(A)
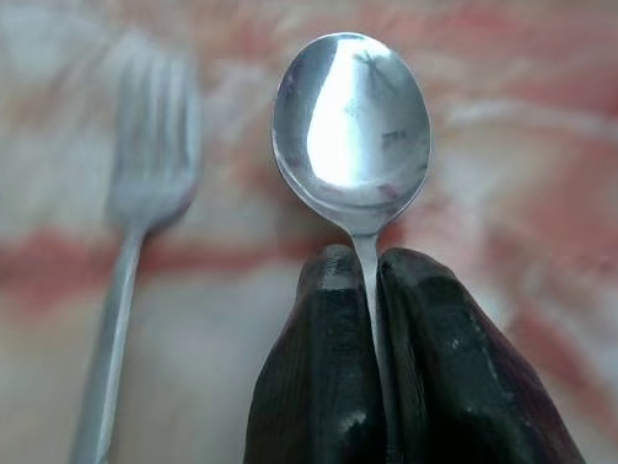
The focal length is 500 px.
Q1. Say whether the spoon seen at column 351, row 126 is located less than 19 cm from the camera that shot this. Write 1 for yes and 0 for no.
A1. 1

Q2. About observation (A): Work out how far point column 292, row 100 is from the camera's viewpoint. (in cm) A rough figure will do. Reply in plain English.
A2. The camera is separated from point column 292, row 100 by 13 cm.

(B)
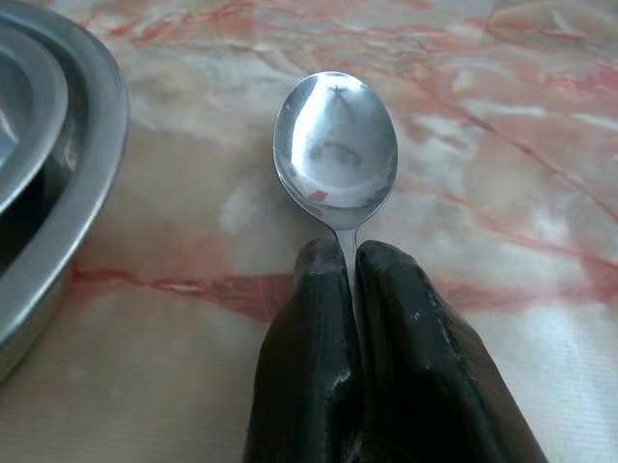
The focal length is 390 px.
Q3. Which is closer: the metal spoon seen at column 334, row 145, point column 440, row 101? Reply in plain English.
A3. The nearer to the camera, of the metal spoon seen at column 334, row 145 and point column 440, row 101, is the metal spoon seen at column 334, row 145.

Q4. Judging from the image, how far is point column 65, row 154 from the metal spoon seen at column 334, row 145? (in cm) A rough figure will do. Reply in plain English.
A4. A string stretched from point column 65, row 154 to the metal spoon seen at column 334, row 145 would measure 8 cm.

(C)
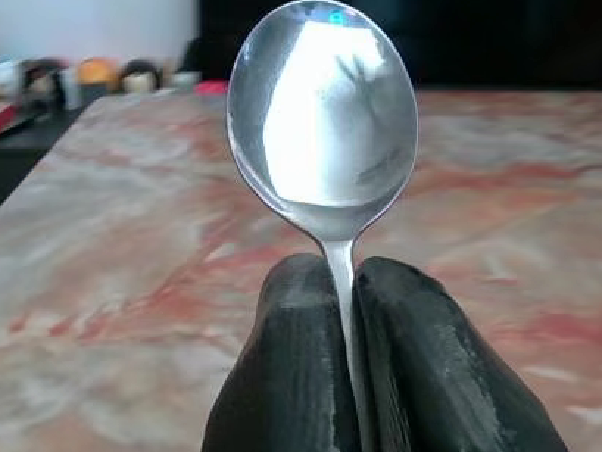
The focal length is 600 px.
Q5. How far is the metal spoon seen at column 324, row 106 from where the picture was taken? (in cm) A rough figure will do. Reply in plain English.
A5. The range from the camera to the metal spoon seen at column 324, row 106 is 12 cm.

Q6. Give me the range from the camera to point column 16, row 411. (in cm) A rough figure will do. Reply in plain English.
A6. The z-distance from the camera to point column 16, row 411 is 25 cm.

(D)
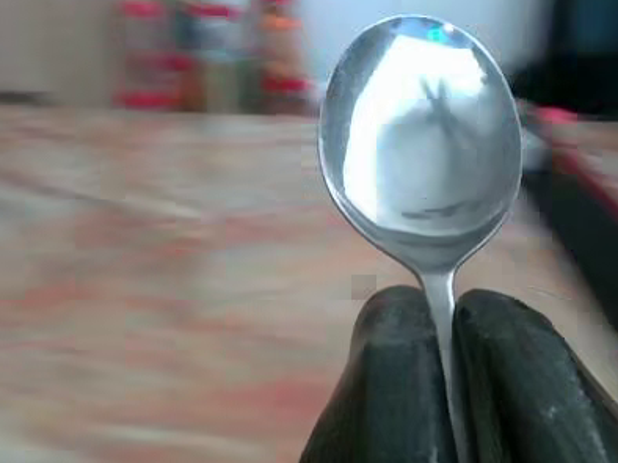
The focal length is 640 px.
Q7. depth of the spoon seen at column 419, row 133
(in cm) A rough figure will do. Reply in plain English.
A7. The camera's distance to the spoon seen at column 419, row 133 comes out to 12 cm.

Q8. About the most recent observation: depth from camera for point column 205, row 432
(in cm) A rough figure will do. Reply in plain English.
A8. The distance from the camera to point column 205, row 432 is 26 cm.

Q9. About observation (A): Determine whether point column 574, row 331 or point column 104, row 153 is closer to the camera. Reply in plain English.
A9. Point column 574, row 331 and point column 104, row 153 differ in depth, and the closer of them is point column 574, row 331.

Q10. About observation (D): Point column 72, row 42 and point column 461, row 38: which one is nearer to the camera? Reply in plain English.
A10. Between point column 72, row 42 and point column 461, row 38, the one that comes first in depth is point column 461, row 38.

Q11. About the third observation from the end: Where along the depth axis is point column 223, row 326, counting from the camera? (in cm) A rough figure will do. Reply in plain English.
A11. Point column 223, row 326 is at a depth of 10 cm.

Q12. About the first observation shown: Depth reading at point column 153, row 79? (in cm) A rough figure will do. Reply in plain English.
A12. As far as I can tell, point column 153, row 79 is 17 cm from the camera.

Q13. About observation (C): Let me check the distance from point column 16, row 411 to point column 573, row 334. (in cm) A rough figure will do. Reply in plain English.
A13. The straight-line distance between point column 16, row 411 and point column 573, row 334 is 27 cm.

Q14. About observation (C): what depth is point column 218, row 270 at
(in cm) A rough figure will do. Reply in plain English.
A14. Looking through the camera, point column 218, row 270 is about 36 cm away.

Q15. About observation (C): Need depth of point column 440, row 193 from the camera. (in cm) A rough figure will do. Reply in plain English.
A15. Relative to the camera, point column 440, row 193 sits at a depth of 49 cm.

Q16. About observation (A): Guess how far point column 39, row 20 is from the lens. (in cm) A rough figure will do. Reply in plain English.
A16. The camera is separated from point column 39, row 20 by 20 cm.

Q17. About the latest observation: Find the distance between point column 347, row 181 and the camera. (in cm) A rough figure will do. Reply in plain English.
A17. Looking through the camera, point column 347, row 181 is about 12 cm away.

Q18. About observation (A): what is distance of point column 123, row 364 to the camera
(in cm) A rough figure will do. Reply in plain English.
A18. The range from the camera to point column 123, row 364 is 10 cm.

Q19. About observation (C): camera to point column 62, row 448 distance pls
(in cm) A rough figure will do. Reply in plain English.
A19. Seen from the camera, point column 62, row 448 lies at a depth of 23 cm.

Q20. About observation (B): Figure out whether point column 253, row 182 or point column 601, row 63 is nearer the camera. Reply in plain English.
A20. Of point column 601, row 63 and point column 253, row 182, the one in front from the camera's view is point column 253, row 182.

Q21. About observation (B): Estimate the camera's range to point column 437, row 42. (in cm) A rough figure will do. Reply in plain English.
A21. The range from the camera to point column 437, row 42 is 21 cm.

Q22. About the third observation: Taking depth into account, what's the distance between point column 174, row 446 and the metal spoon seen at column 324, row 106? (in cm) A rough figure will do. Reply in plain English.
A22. Point column 174, row 446 and the metal spoon seen at column 324, row 106 sit about 16 cm from each other.

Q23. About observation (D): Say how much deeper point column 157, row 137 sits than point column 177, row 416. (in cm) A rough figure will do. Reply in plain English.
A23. Depth-wise, point column 157, row 137 exceeds point column 177, row 416 by 58 cm.

